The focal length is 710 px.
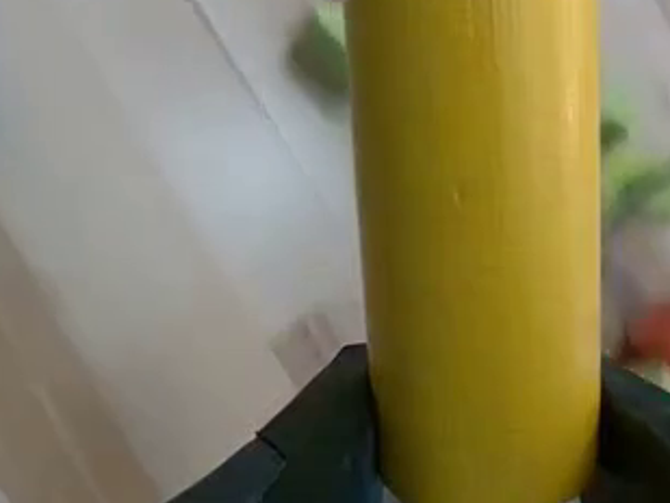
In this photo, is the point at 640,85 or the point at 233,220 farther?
the point at 640,85

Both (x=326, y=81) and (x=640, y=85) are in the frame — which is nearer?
(x=326, y=81)

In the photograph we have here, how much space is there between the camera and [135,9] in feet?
0.827

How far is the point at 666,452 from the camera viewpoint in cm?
6.8

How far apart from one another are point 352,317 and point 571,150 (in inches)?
7.24

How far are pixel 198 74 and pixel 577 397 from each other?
0.205 m

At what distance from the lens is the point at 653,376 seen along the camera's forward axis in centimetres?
26.3

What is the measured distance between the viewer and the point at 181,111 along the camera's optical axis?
0.823 feet

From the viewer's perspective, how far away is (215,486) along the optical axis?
6.6cm

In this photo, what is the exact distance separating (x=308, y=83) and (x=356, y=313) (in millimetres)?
87

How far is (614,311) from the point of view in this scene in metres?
0.288

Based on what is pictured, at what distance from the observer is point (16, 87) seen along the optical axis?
237 millimetres

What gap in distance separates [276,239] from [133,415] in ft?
0.242

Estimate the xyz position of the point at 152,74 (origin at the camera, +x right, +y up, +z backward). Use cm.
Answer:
(-6.1, 6.0, -25.0)

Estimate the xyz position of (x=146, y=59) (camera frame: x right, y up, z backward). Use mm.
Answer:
(-63, 65, -250)

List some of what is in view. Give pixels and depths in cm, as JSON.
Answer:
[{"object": "yellow cylinder block", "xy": [482, 222], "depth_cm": 7.6}]

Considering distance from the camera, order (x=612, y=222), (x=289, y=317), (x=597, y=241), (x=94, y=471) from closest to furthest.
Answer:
(x=597, y=241) → (x=94, y=471) → (x=289, y=317) → (x=612, y=222)

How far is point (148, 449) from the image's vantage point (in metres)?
0.231
